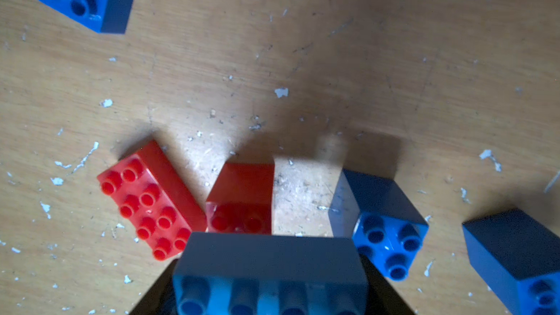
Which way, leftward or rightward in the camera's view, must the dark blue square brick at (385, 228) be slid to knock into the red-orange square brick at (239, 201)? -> leftward
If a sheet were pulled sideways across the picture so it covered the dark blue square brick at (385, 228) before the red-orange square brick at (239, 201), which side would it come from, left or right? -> right
